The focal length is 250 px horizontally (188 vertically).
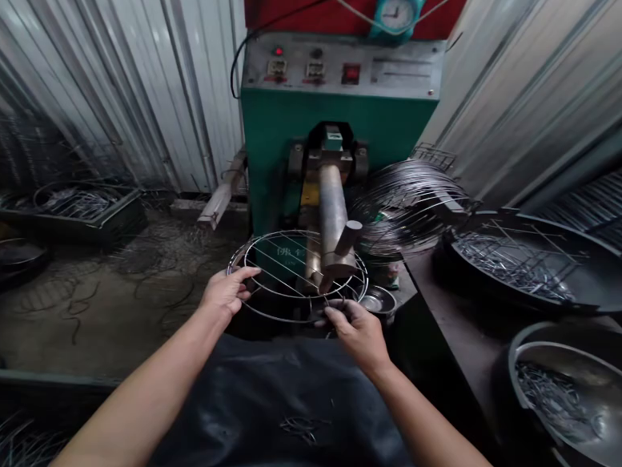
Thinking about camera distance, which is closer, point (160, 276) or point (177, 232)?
point (160, 276)

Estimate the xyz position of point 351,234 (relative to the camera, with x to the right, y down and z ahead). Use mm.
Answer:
(40, 2, 266)

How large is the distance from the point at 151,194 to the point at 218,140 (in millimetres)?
501

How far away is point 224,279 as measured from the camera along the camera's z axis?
14.76 inches

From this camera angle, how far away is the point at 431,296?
701 mm

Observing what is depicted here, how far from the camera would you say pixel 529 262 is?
78.8 centimetres

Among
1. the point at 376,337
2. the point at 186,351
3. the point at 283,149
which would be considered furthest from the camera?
the point at 283,149

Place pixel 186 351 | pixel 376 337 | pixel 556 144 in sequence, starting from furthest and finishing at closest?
pixel 556 144, pixel 376 337, pixel 186 351

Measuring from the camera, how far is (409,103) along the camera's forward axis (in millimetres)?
482

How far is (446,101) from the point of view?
1067 millimetres

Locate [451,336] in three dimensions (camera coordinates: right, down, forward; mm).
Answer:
(314, 311, 604)

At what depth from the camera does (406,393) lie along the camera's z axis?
30.6 centimetres

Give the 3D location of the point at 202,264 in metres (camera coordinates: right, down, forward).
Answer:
(-0.534, 0.202, 1.194)

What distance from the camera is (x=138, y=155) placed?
47.81 inches

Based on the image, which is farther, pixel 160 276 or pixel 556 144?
pixel 556 144

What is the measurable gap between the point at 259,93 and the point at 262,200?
11.77 inches

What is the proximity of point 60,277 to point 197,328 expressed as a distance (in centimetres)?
137.1

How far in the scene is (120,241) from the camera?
4.011ft

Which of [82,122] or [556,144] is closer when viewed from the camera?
[82,122]

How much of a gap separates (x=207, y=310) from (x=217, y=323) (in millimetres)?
27

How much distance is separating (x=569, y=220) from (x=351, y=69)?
1.277m

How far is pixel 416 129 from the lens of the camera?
0.524 m

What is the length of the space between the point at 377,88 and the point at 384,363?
56.9cm
